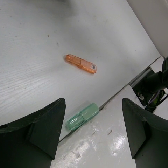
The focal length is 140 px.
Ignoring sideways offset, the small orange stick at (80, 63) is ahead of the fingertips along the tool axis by 17 cm.
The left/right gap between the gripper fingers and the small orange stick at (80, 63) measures 4 cm to the left.
